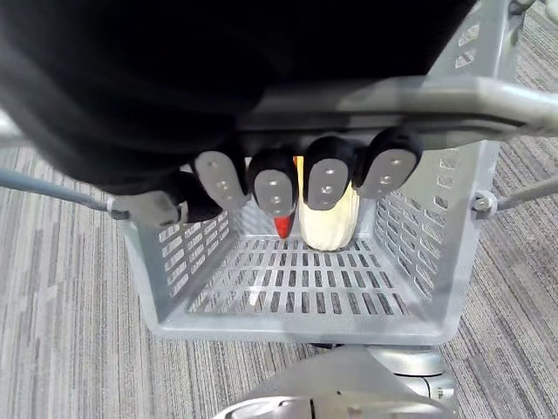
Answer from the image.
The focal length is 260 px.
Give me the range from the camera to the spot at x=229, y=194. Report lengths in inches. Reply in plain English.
The spot at x=229, y=194 is at a depth of 3.7 inches.
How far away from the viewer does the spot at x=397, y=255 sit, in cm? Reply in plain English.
The camera is separated from the spot at x=397, y=255 by 29.6 centimeters.
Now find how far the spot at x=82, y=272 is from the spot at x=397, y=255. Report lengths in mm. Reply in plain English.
The distance separating the spot at x=397, y=255 and the spot at x=82, y=272 is roughly 787 millimeters.
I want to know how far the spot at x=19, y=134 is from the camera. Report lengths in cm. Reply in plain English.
In this image, the depth of the spot at x=19, y=134 is roughly 7.9 centimeters.
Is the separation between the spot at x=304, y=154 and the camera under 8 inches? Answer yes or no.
yes
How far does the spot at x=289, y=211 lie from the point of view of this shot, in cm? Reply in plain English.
The z-distance from the camera to the spot at x=289, y=211 is 9.9 centimeters.
